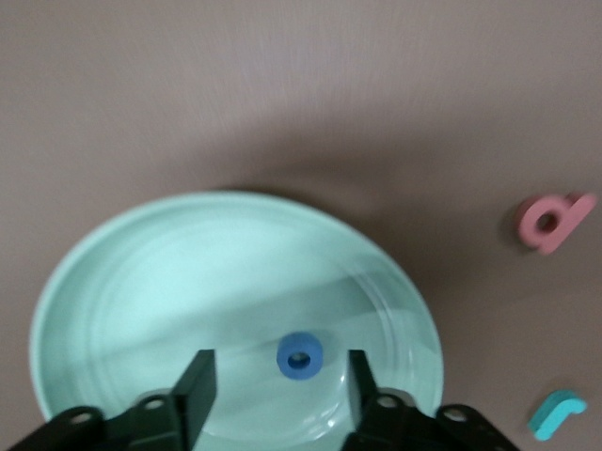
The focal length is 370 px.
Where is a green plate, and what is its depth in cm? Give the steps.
Position in the image: (188, 272)
Endpoints: (33, 321), (433, 321)
Size in pixels = 433 - 33 = 400 px
True size ≈ 18.0 cm
Distance = focal length × true size / size in pixels = 370 × 18.0 / 400 = 16.6 cm
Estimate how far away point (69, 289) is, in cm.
16.6
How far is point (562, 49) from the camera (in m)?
0.154
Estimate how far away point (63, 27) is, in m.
0.154
